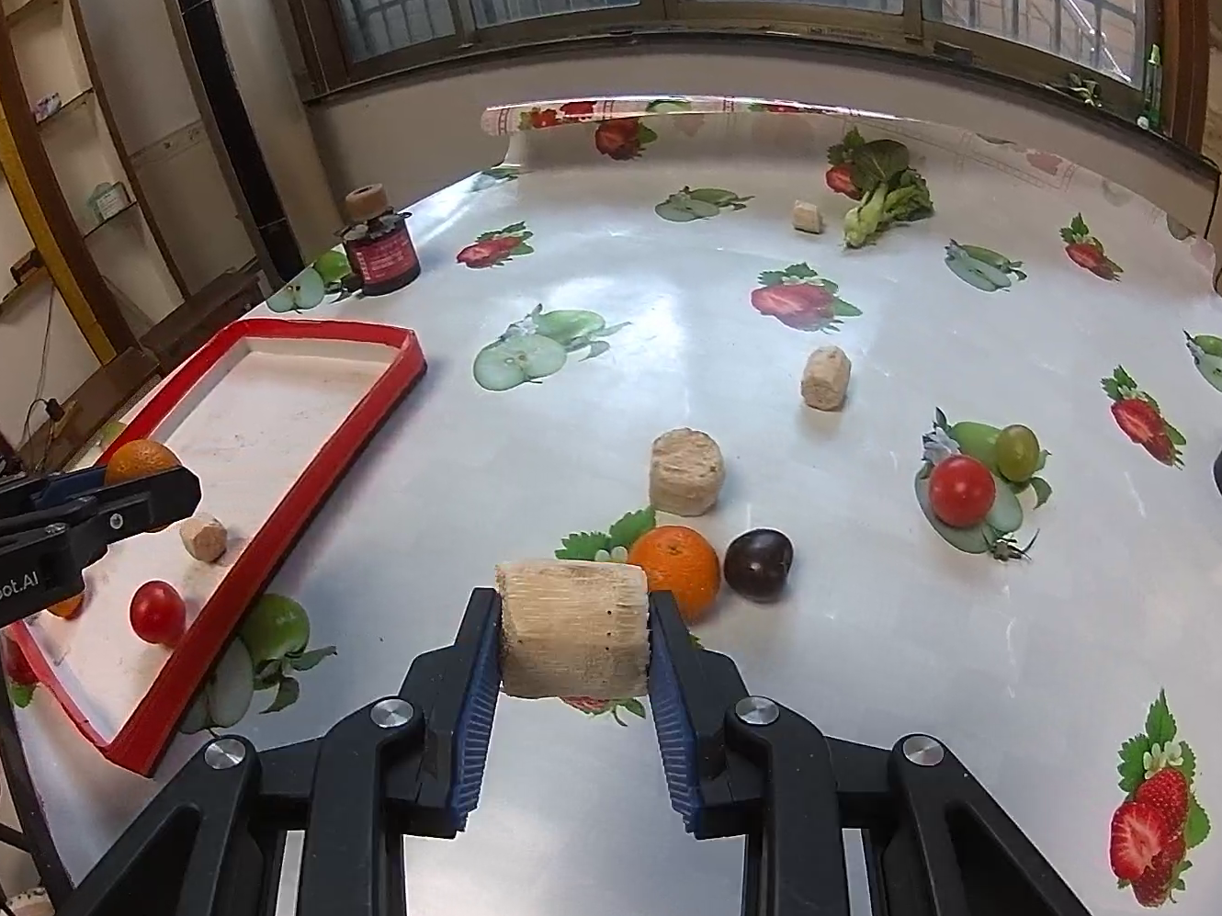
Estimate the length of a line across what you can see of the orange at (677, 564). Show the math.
Physical size ≈ 3.5 cm
Edges: (646, 533), (713, 600)
Apparent size = sqrt((713 - 646)^2 + (600 - 533)^2) = 95 px
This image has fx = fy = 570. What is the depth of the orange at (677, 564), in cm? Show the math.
Depth = focal length * physical size / apparent size = 570 * 3.5 / 95 = 21.0 cm
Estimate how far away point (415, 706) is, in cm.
7.6
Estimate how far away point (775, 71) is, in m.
0.99
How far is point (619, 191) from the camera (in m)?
0.53
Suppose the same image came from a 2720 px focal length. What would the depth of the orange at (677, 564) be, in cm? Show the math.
Depth = focal length * physical size / apparent size = 2720 * 3.5 / 95 = 100.2 cm
